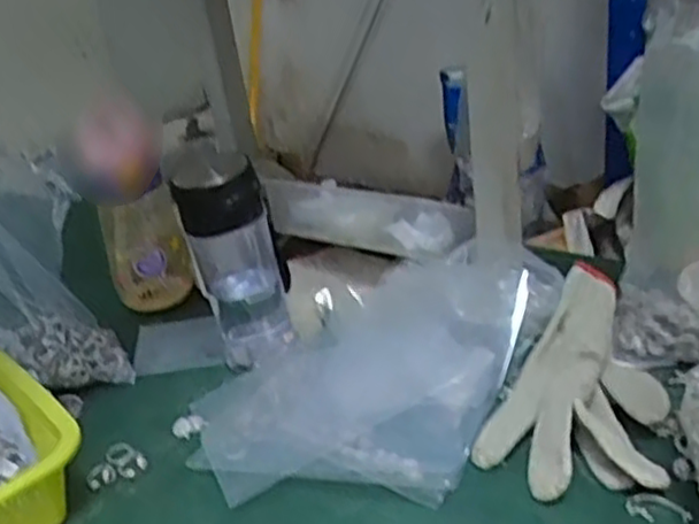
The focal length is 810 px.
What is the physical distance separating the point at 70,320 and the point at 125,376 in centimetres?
9.4

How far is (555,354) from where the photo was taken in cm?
60.8

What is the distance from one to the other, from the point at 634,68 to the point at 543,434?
1267mm

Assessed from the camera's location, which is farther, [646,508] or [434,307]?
[434,307]

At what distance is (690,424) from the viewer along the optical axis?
0.491 metres

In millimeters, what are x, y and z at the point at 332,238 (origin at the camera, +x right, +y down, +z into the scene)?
(-16, -23, 787)

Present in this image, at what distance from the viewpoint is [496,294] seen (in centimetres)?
65.3

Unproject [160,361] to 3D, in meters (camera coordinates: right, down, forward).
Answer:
(-0.184, 0.097, 0.776)

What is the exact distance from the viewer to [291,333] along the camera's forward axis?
2.360 feet

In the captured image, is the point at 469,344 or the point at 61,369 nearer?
the point at 469,344

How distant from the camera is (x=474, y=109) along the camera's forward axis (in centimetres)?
74.2

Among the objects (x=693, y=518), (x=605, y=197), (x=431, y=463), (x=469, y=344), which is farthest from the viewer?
(x=605, y=197)

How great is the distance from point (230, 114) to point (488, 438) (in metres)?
0.479

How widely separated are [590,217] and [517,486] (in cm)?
117.1

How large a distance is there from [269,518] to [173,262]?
0.333 metres

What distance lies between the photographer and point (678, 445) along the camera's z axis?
55.7cm

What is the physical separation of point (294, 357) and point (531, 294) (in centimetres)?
20.3

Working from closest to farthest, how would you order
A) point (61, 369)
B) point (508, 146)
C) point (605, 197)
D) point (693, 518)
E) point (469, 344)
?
1. point (693, 518)
2. point (469, 344)
3. point (61, 369)
4. point (508, 146)
5. point (605, 197)

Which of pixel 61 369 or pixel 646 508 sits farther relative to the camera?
pixel 61 369

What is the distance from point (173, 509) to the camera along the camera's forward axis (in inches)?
22.07

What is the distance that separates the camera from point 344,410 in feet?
2.039

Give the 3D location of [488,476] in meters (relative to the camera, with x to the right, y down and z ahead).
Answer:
(0.094, 0.145, 0.550)

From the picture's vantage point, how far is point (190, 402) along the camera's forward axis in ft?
2.197
